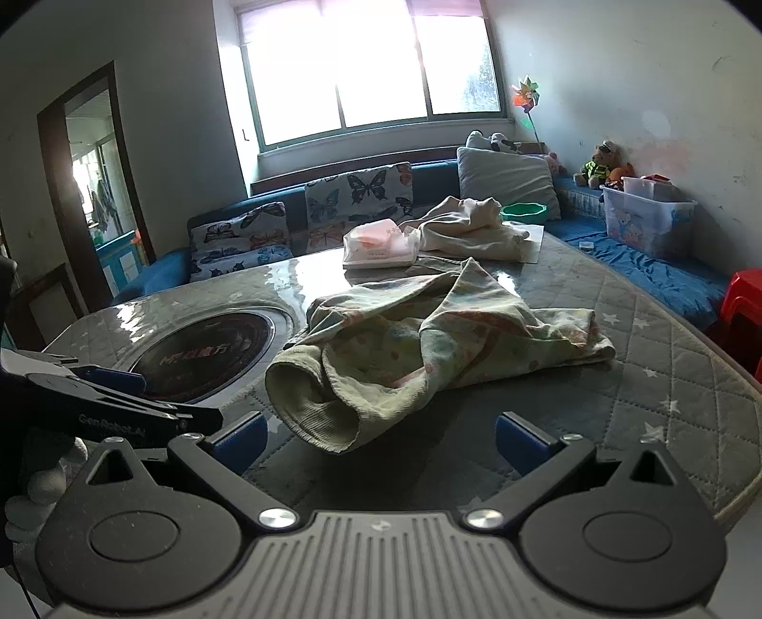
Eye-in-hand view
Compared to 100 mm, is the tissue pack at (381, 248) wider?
no
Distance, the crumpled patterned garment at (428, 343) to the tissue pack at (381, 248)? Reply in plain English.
The straight-line distance between the crumpled patterned garment at (428, 343) and the tissue pack at (381, 248) is 317 mm.
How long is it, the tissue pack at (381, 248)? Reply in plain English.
Along its longest axis, the tissue pack at (381, 248) measures 129 mm.
